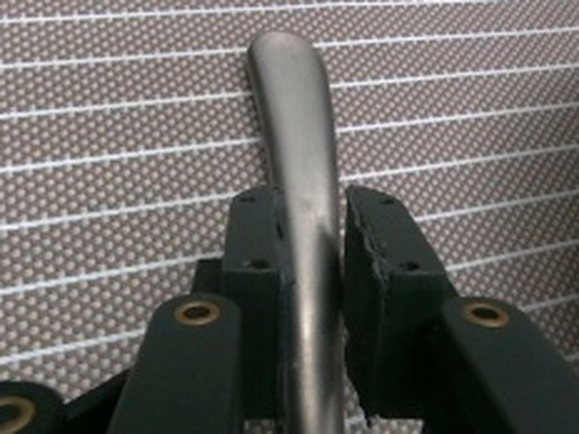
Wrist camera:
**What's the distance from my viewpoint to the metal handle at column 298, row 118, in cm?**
About 11.1 cm from the camera.

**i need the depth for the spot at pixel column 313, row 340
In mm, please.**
Its depth is about 94 mm.

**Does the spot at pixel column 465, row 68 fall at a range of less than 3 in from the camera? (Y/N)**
N

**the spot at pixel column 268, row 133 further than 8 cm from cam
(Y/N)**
Y

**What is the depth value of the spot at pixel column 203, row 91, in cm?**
It's about 12.7 cm away.

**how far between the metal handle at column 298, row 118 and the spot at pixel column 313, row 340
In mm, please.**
roughly 45 mm

